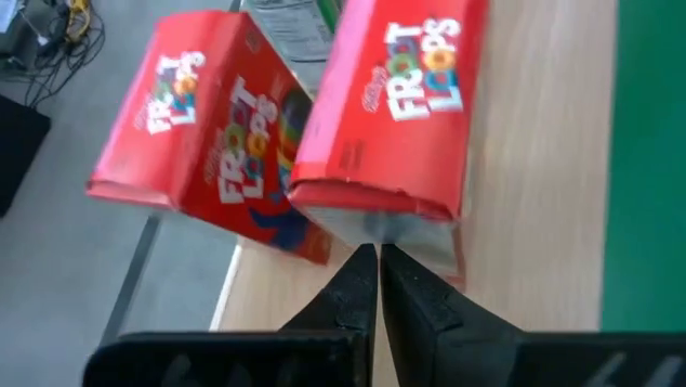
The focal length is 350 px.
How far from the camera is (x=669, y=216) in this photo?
0.194m

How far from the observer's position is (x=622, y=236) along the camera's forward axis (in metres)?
0.198

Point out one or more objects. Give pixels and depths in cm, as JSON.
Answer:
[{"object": "shelf", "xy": [539, 162], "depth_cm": 18.5}]

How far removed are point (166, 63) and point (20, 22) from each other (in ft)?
9.886

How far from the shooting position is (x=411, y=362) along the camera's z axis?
71mm

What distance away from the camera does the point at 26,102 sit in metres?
2.097

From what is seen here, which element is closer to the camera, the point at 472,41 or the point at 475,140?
the point at 472,41

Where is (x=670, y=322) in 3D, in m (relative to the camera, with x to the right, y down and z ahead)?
(0.170, 0.067, 0.178)

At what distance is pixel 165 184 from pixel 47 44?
282.8cm

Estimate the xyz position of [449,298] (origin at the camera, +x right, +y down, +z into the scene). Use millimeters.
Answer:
(21, 21, 69)

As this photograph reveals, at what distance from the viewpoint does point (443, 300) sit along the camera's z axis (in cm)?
6.8

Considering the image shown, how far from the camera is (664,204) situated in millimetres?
196

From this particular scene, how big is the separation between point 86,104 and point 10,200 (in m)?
0.618

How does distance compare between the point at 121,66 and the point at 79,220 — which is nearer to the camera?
the point at 79,220

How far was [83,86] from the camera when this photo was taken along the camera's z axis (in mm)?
1973

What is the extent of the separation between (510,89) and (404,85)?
0.496 ft

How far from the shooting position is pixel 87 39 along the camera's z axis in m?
2.140

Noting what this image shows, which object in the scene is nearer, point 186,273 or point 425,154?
point 425,154
